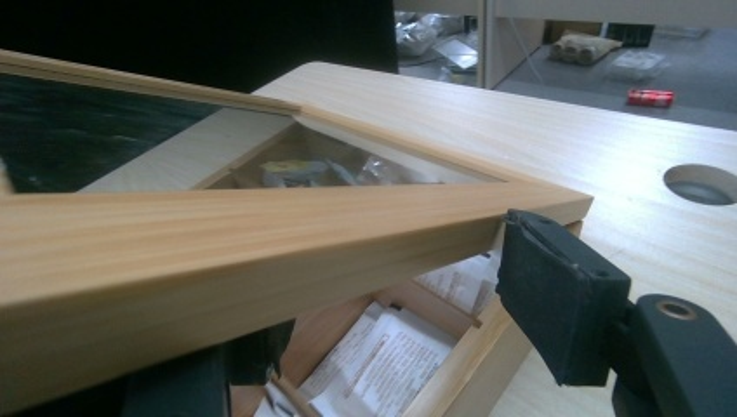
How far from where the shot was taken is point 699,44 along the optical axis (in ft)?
5.540

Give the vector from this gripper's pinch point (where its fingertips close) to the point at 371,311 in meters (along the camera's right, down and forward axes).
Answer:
(-0.007, 0.050, 0.103)

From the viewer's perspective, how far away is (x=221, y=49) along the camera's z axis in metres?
0.866

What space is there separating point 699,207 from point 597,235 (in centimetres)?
7.8

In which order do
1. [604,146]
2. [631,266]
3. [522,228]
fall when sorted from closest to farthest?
[522,228] → [631,266] → [604,146]

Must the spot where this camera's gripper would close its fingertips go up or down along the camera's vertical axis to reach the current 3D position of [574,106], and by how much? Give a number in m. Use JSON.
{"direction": "up", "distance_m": 0.117}

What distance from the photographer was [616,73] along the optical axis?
1628 millimetres

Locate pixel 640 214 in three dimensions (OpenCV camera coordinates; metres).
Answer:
(0.201, 0.003, 0.276)

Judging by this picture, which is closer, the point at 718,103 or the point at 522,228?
the point at 522,228

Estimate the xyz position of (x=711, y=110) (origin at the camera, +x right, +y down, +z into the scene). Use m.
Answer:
(1.237, -0.358, 1.346)

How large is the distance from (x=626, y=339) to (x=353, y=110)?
43.7 cm

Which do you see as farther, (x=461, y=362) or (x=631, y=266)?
(x=631, y=266)

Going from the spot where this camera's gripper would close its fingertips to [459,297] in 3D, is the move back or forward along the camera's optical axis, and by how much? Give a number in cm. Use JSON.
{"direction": "forward", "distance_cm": 9.0}

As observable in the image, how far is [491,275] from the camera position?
0.194m

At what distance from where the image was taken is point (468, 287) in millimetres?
200

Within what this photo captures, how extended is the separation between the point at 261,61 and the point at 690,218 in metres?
0.938

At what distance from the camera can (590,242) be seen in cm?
26.5

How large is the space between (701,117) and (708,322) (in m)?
1.733

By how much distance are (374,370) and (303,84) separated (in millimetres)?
470

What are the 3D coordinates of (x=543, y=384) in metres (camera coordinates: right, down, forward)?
(0.096, 0.095, 0.204)

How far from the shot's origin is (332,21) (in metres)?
1.089

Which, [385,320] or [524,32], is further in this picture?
[524,32]

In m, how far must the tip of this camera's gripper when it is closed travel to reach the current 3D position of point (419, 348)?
0.091

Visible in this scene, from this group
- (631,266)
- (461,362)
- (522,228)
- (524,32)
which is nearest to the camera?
(522,228)

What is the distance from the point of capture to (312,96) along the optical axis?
523 millimetres

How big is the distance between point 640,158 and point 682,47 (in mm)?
1951

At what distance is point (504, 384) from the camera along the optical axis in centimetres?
19.9
